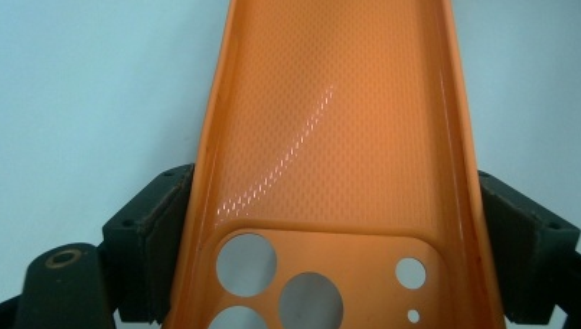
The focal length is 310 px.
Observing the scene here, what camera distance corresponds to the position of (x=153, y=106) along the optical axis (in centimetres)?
17.8

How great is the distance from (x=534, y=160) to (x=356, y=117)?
4.67 inches

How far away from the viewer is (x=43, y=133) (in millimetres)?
179

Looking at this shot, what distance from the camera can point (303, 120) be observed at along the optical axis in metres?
0.090

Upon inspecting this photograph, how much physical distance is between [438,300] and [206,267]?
0.054 m

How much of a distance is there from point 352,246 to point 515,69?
155 mm

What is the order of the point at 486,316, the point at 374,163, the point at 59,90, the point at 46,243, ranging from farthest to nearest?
the point at 59,90 → the point at 46,243 → the point at 374,163 → the point at 486,316

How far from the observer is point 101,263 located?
61 mm

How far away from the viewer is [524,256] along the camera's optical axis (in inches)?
2.36

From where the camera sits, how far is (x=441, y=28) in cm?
9.3

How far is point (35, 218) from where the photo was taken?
0.165 meters

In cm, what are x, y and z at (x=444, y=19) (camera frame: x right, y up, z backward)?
(4.5, 4.3, -9.1)

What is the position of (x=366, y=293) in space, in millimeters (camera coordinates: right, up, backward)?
(17, -29, -71)

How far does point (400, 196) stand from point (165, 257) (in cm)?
5.8

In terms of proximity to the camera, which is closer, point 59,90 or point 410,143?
point 410,143

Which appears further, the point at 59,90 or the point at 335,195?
the point at 59,90

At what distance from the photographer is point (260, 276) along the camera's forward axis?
0.476 feet

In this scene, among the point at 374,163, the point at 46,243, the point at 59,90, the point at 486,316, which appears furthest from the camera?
the point at 59,90

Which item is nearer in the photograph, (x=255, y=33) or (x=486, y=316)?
(x=486, y=316)

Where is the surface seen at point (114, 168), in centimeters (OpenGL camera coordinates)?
(-9.5, -0.2, -16.9)

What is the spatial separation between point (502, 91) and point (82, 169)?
0.751ft

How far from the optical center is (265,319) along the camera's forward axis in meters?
0.075
